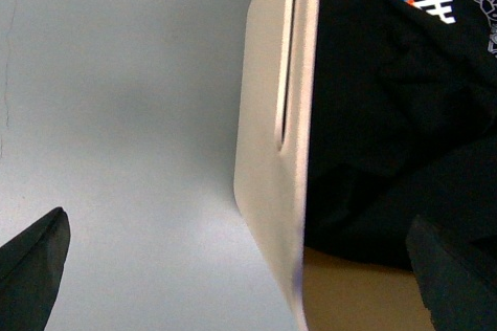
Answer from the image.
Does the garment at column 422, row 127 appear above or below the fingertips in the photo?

above

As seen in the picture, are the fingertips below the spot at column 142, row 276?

no

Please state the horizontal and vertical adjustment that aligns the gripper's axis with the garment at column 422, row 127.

right by 15.3 centimetres / down by 7.0 centimetres

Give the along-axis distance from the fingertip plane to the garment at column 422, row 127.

18.9 centimetres

